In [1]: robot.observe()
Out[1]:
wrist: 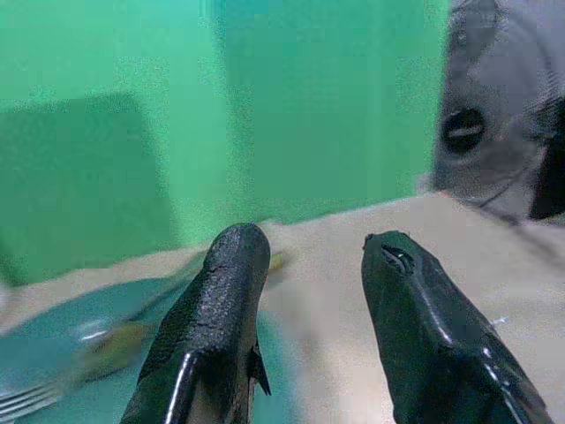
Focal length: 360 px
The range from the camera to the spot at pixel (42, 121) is 325mm.
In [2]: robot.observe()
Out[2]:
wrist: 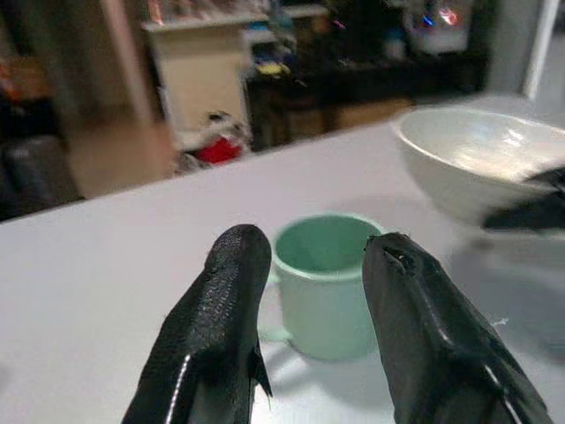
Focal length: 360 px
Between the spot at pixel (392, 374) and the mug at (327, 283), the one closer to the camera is the spot at pixel (392, 374).
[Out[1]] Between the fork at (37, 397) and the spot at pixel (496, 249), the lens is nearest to the fork at (37, 397).
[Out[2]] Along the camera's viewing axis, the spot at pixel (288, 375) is 266mm out.
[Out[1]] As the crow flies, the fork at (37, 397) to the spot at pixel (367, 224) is 335mm.
